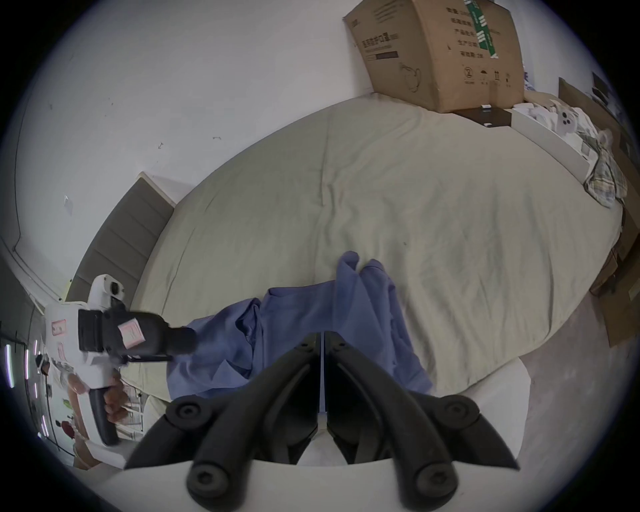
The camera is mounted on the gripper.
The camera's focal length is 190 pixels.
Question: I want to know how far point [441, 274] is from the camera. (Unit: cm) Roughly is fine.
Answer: 19cm

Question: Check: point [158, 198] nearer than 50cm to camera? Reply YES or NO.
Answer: NO

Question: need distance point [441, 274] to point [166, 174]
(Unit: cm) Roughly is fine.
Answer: 149cm

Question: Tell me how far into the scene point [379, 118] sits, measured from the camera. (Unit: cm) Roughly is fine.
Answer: 49cm

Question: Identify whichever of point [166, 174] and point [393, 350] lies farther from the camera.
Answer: point [166, 174]

